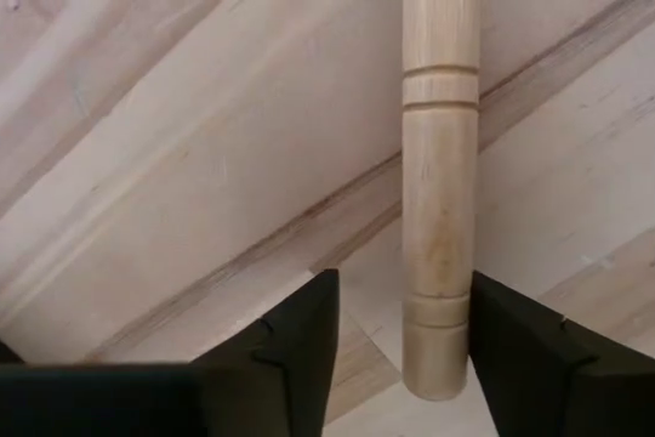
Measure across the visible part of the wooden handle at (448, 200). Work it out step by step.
Physical size ≈ 1.6 cm
Endpoints: (404, 200), (473, 200)
Size in pixels = 473 - 404 = 69 px
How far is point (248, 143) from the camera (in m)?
0.106
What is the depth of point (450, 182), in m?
0.087
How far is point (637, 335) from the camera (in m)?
0.113
